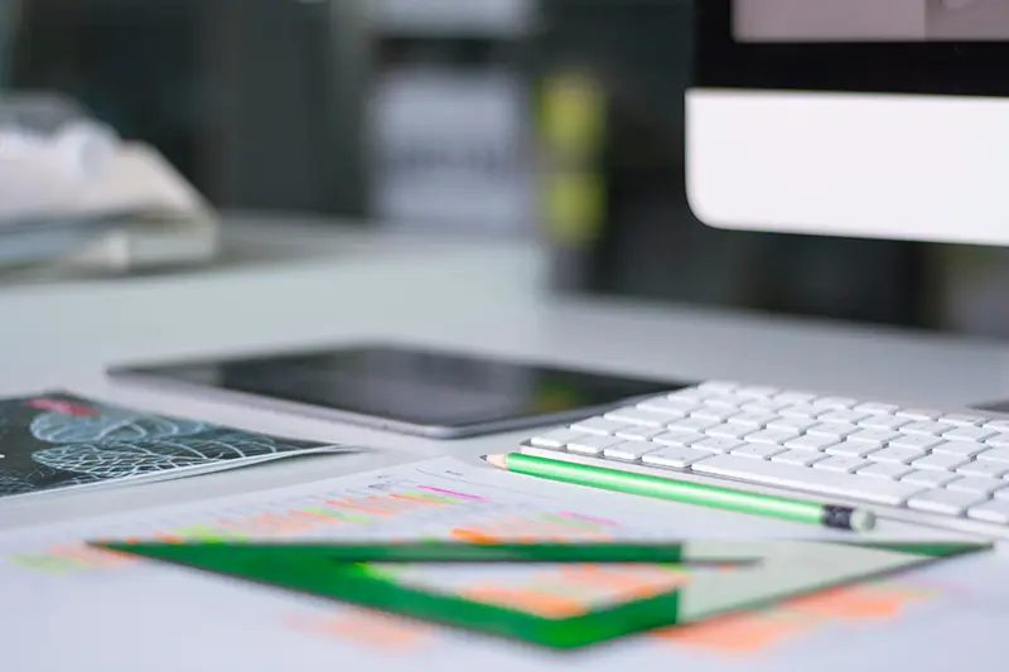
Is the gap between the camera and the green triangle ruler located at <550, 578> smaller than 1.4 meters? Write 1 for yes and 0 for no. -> 1
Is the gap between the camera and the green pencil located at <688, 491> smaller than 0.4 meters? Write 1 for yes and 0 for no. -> 0
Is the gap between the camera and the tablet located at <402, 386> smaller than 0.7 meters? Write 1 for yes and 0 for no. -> 0
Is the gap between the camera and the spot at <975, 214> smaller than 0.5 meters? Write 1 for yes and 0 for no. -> 0
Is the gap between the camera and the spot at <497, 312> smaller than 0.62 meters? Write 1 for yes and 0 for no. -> 0
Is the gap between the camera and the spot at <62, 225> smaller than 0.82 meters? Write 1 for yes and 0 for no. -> 0
